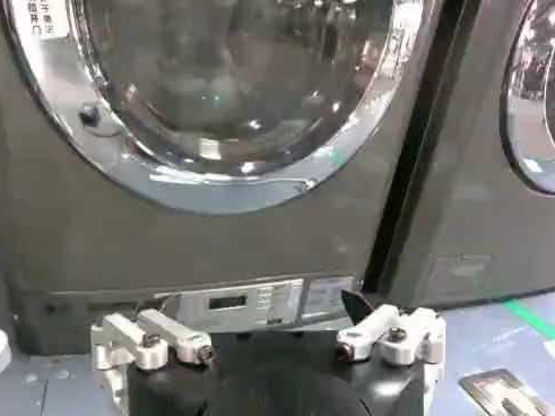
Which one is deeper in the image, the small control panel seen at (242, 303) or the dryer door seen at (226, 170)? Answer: The small control panel is further.
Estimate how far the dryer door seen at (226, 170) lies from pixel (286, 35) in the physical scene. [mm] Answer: roughly 217 mm
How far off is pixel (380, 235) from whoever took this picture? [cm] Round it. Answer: Roughly 81 cm from the viewpoint.
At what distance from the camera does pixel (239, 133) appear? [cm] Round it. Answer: Looks like 58 cm.
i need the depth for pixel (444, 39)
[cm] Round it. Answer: Pixel (444, 39) sits about 66 cm away.
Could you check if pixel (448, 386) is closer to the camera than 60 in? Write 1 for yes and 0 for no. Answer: 1
